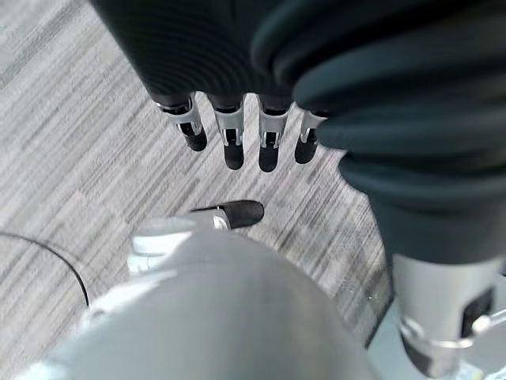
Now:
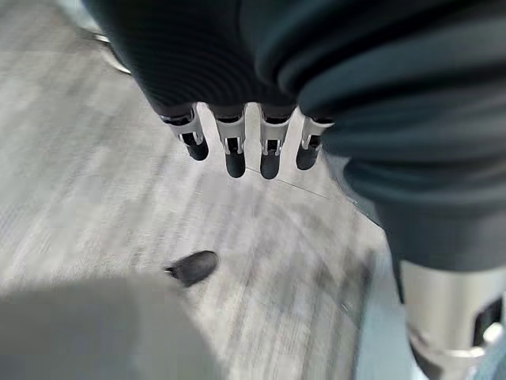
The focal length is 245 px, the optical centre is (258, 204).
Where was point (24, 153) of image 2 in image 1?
[109, 65]
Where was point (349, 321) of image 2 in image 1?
[370, 309]
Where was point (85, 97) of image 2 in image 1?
hidden
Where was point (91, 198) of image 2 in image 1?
[160, 125]
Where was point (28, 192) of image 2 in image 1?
[106, 104]
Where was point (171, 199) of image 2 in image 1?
hidden
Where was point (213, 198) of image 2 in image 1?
hidden
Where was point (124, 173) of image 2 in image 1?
hidden
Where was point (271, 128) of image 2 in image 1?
on the gripper
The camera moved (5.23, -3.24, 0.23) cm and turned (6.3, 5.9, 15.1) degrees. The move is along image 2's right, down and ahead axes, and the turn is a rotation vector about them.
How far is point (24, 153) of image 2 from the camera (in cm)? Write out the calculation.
Same point in image 1: (109, 65)
Lens distortion: small
With the camera's turn undone = (109, 65) rotated by (-6.3, -5.9, -15.1) degrees = (51, 136)
Parallax in x = 51 − 24 = 27 px
Pixels from centre = 51 − 258 = -207 px
Depth = (focal length × move right − pixels from centre × move ahead) / parallax = (245 × 5.23 − (-207) × 0.23) / 27 = (1281.35 − (-47.61)) / 27 = 1328.96 / 27 = 49.2 cm
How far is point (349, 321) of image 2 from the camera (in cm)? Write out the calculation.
Same point in image 1: (370, 309)
Lens distortion: small
With the camera's turn undone = (370, 309) rotated by (-6.3, -5.9, -15.1) degrees = (372, 306)
Parallax in x = 372 − 349 = 23 px
Pixels from centre = 372 − 258 = 114 px
Depth = (focal length × move right − pixels from centre × move ahead) / parallax = (245 × 5.23 − 114 × 0.23) / 23 = (1281.35 − 26.22) / 23 = 1255.13 / 23 = 54.6 cm
